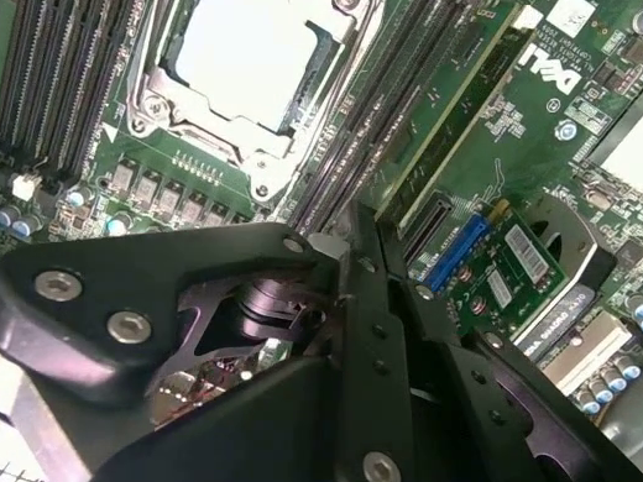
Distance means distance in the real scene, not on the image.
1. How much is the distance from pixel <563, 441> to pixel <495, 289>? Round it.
Approximately 0.08 m.
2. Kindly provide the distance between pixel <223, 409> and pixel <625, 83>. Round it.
Approximately 0.19 m.
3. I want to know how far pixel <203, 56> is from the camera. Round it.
Approximately 0.18 m.
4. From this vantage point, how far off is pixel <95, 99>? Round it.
Approximately 0.20 m.
